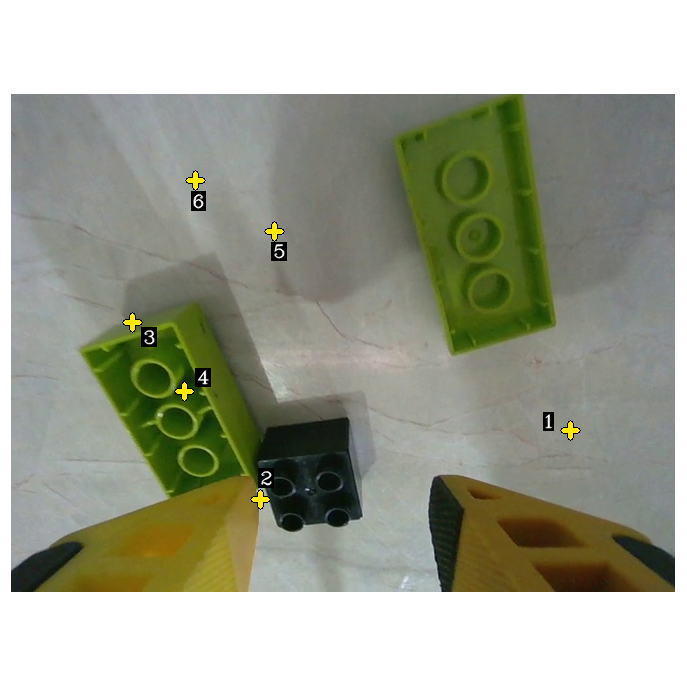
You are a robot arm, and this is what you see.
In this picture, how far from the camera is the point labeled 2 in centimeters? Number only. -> 16.9
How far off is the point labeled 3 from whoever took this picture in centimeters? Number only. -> 13.1
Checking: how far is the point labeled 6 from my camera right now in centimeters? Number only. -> 11.9
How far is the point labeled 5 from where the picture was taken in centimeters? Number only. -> 12.4
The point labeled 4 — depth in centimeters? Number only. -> 12.9
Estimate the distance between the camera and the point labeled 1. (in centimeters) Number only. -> 15.0
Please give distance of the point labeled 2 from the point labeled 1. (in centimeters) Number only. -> 12.4
